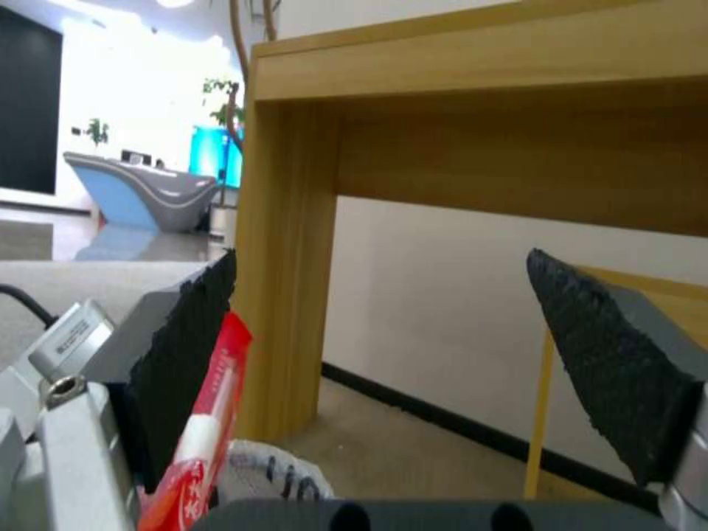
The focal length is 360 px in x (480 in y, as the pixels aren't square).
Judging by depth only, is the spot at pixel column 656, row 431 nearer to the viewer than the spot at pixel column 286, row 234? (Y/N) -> Y
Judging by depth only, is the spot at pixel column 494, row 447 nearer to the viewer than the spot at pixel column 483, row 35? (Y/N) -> N
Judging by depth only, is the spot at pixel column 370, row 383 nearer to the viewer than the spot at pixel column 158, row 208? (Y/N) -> Y
